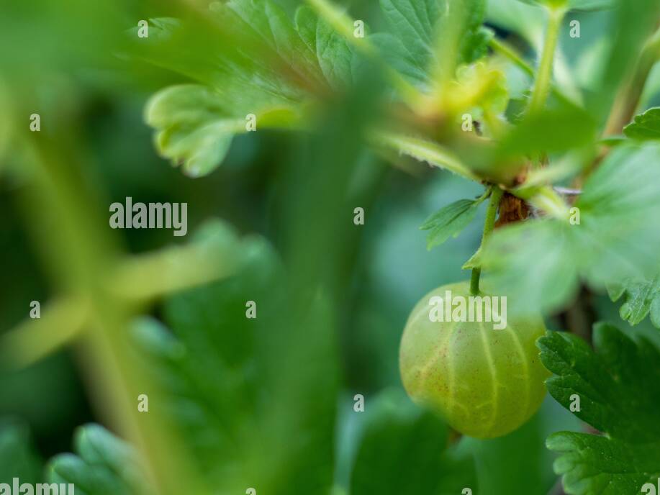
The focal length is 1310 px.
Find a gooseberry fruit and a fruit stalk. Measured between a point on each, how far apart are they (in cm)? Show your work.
Gooseberry fruit: pixel (473, 364), depth ≈ 13.0 cm
Fruit stalk: pixel (486, 233), depth ≈ 12.5 cm
Difference in the image plane ≈ 1.3 cm
Depth difference = 13.0 - 12.5 = 0.5 cm
Straight-line distance = √(difference in the image plane² + depth difference²) = √(1.3² + 0.5²) = 1.4 cm
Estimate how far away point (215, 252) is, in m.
0.136
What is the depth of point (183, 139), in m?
0.136
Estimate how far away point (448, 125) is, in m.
0.115
